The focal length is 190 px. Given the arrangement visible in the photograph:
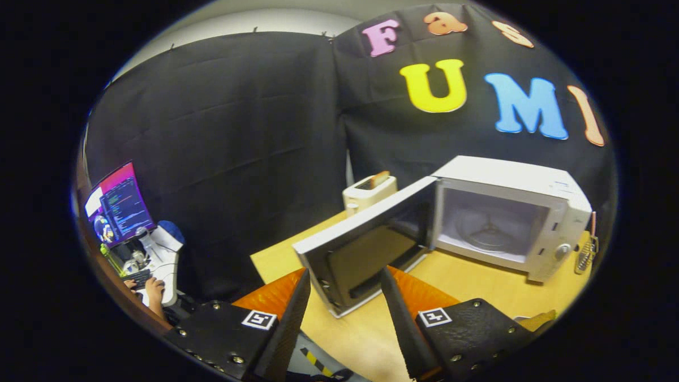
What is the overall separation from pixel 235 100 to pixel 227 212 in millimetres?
681

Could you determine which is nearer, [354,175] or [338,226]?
[338,226]

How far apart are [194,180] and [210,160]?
146mm

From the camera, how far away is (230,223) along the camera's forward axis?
88.0 centimetres

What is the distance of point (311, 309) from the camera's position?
0.359 meters

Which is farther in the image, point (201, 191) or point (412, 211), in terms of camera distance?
point (201, 191)

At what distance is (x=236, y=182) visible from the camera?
2.827 feet

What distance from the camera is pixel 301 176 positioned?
1.062 meters

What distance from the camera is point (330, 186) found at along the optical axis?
1.188 meters

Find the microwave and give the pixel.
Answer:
(510, 211)

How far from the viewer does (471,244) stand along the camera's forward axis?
0.398m

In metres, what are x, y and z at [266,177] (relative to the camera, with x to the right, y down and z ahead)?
(-0.393, -0.086, 0.947)

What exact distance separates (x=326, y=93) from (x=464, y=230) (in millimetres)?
1085

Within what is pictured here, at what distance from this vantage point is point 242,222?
0.920 meters

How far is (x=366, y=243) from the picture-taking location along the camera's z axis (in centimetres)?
29.5

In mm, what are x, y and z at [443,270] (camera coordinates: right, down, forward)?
(272, 239, 389)

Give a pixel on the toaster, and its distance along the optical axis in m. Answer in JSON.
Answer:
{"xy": [369, 192], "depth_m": 0.623}

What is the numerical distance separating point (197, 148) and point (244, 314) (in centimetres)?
97.2

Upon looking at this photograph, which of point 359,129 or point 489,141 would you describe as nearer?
point 489,141
